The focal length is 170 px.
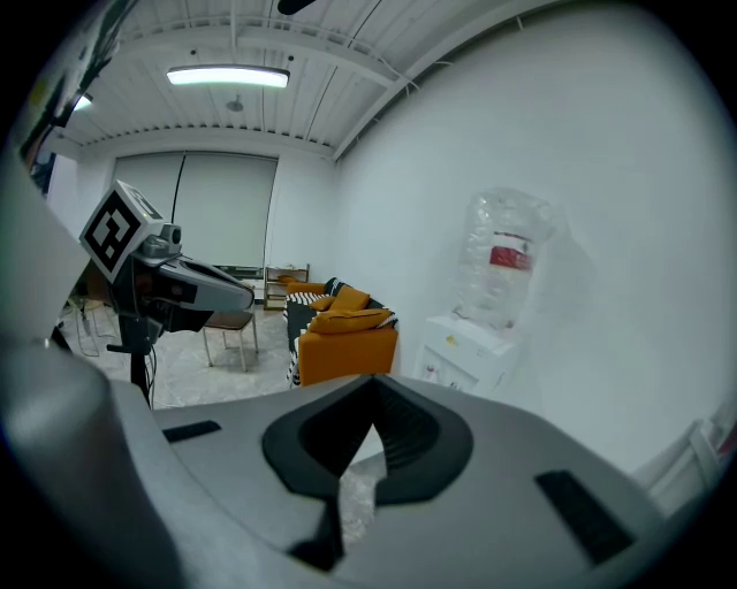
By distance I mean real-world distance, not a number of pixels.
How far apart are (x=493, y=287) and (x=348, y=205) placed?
7.377 feet

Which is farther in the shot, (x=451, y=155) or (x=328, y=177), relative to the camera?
(x=328, y=177)

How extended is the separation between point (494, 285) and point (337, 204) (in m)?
2.79

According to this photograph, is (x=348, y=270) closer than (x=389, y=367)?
No

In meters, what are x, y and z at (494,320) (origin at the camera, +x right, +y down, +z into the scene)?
(0.400, 0.100, 0.502)

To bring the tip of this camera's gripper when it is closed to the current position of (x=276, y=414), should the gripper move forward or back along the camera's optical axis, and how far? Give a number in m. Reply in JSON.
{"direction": "back", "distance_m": 0.050}

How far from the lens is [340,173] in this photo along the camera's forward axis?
2.73m

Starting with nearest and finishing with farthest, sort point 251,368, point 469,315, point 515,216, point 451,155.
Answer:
point 515,216, point 469,315, point 451,155, point 251,368

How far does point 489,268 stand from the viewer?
1.576 ft

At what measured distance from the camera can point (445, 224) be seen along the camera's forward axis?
3.038ft

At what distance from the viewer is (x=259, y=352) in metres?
1.49

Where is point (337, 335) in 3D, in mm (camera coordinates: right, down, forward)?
(-215, 281, 1047)

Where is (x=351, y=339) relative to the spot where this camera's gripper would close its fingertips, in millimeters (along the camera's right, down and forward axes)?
(-126, 267, 978)

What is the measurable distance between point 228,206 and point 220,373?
2677 millimetres

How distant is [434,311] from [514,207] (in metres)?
0.68

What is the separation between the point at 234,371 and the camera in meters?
1.15

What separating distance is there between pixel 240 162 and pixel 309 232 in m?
1.83

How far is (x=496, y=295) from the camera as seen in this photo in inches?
19.07

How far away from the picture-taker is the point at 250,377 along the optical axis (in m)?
1.14

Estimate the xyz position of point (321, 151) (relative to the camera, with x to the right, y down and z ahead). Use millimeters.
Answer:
(-922, -2519, 2607)

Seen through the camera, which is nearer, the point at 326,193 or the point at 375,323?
the point at 375,323

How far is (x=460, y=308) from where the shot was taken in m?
0.61

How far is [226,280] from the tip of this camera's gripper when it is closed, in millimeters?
170

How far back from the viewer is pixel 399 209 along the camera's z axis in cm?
130.3

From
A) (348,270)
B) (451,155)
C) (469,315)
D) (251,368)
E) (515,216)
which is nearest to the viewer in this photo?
(515,216)

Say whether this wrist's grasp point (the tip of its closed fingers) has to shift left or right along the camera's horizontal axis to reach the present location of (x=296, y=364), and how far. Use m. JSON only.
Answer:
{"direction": "left", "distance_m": 0.490}

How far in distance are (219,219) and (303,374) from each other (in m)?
3.01
